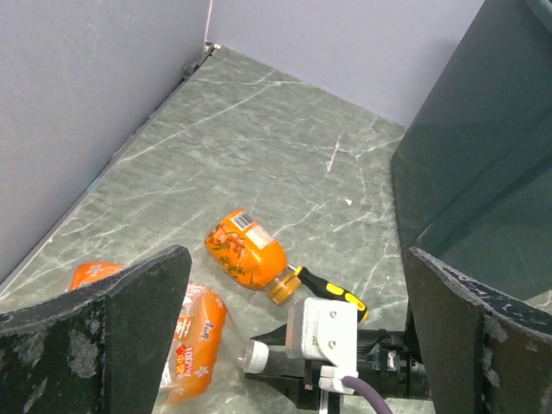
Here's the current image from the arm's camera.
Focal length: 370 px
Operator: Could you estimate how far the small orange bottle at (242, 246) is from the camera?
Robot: Roughly 41.6cm.
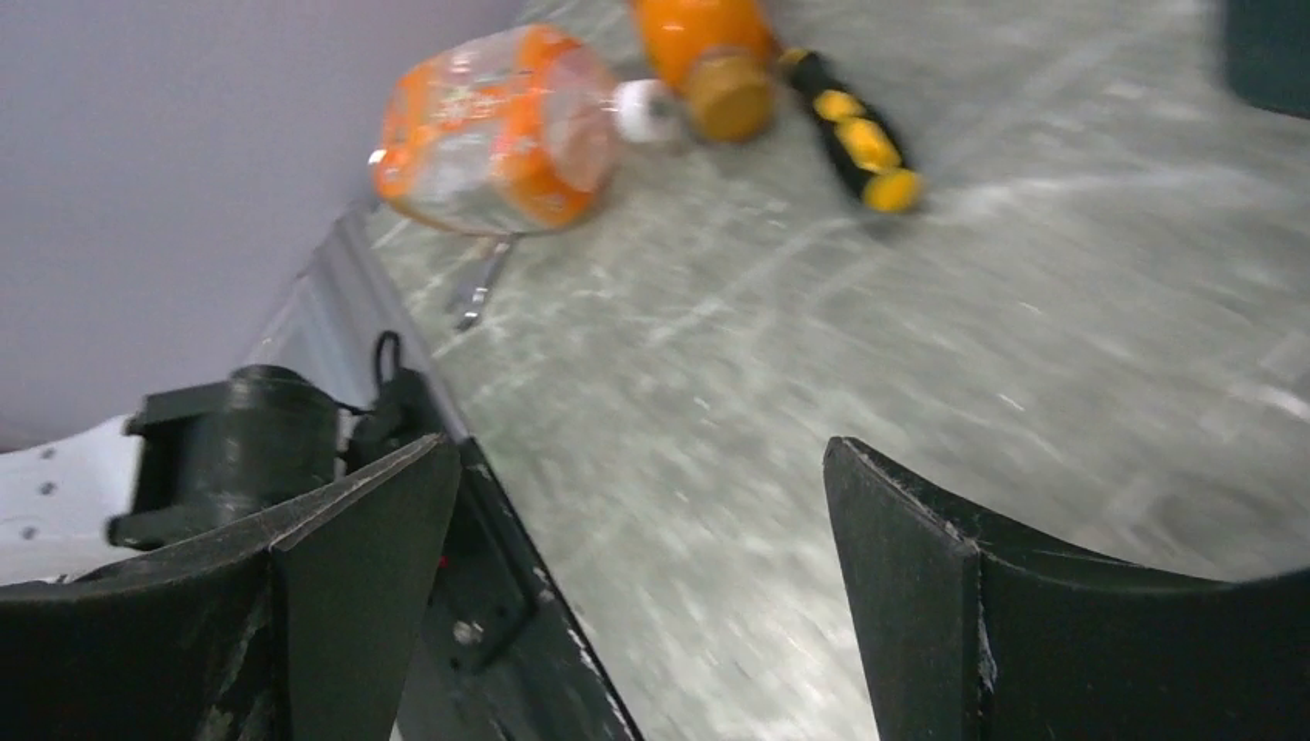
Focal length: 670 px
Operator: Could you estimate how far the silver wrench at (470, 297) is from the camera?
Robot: Roughly 43.6cm.
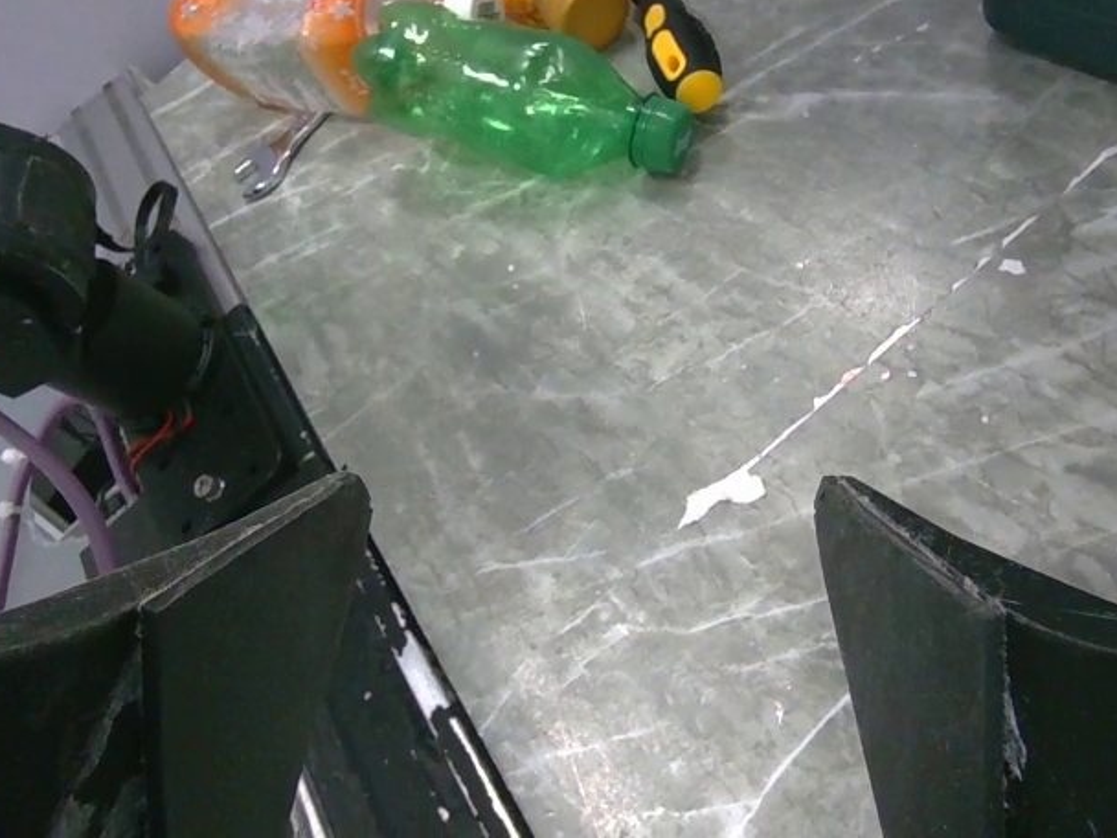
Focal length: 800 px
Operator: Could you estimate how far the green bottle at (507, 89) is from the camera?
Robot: Roughly 34.2cm.
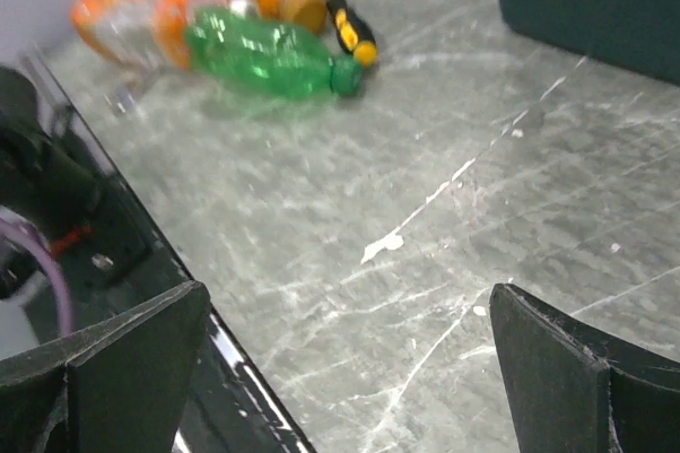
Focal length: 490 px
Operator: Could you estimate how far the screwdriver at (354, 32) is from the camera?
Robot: Roughly 42.5cm.
